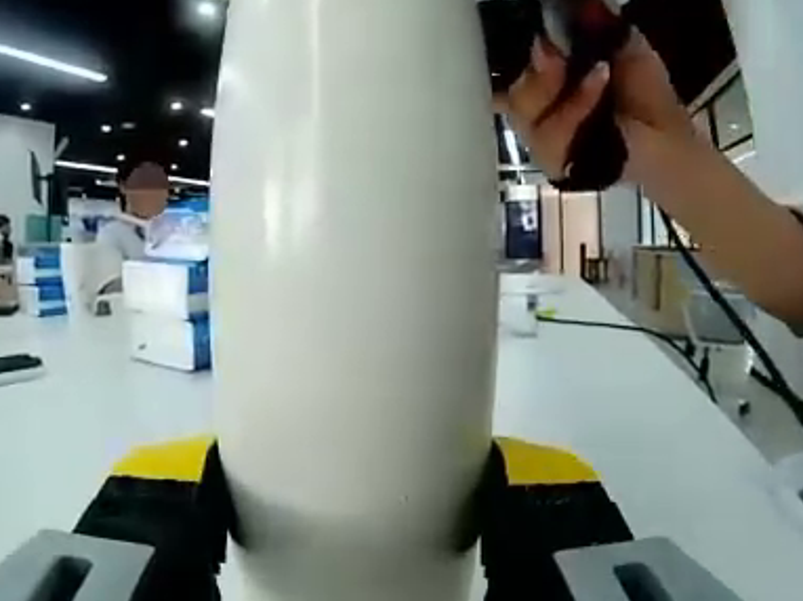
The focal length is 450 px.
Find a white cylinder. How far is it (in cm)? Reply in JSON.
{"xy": [354, 154], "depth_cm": 7.0}
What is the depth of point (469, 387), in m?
0.078
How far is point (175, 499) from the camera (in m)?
0.067
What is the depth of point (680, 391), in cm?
29.4
